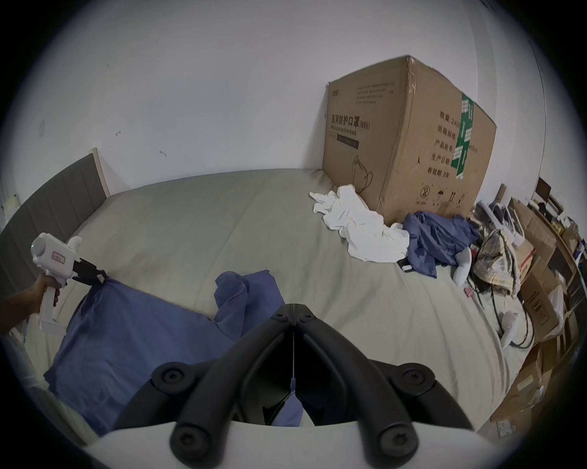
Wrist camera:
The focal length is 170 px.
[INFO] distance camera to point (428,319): 24.6 centimeters
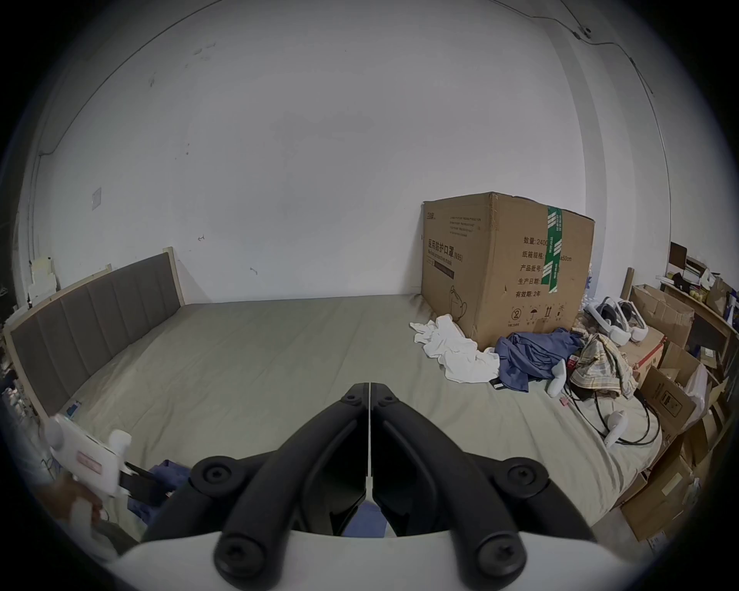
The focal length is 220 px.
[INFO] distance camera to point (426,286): 110.8 centimeters
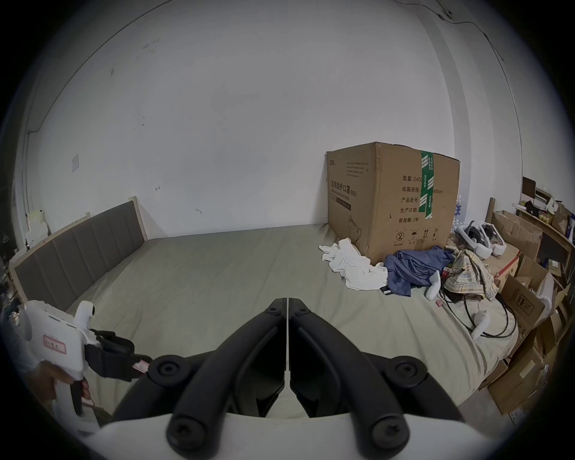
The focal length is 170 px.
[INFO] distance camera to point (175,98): 80.1 centimeters
